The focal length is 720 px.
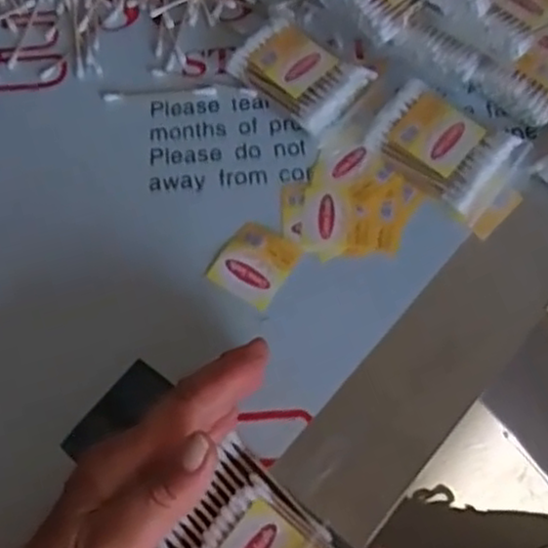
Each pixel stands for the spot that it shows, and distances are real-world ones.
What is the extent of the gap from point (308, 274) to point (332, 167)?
7.3cm

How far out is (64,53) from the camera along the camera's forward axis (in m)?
0.478

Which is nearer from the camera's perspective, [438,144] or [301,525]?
[301,525]

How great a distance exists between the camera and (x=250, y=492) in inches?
13.87

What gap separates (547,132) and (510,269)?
96 millimetres

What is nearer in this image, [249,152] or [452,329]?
[452,329]

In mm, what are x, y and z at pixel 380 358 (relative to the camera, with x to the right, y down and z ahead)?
(55, 43, 381)

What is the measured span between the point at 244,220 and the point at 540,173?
17.4cm

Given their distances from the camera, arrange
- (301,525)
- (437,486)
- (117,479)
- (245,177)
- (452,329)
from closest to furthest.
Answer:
(117,479)
(301,525)
(452,329)
(245,177)
(437,486)

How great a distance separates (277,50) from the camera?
1.461ft

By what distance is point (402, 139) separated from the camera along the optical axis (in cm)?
42.1

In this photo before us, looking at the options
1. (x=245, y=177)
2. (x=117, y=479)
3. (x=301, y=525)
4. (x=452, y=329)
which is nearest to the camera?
(x=117, y=479)

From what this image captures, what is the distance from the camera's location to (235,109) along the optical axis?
0.456 m

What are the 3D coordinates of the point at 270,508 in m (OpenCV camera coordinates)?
(-0.002, 0.110, 0.350)

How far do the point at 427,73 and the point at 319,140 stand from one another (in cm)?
8.8

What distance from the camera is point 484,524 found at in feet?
2.567

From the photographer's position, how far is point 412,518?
2.606 feet

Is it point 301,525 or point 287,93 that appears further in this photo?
point 287,93

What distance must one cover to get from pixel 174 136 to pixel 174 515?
0.796 ft

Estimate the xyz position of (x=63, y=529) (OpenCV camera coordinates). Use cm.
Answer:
(-8.1, 9.8, 28.3)

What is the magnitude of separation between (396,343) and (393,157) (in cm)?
11.3

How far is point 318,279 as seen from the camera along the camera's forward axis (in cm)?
40.5

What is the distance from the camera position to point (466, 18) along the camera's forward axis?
1.404 ft
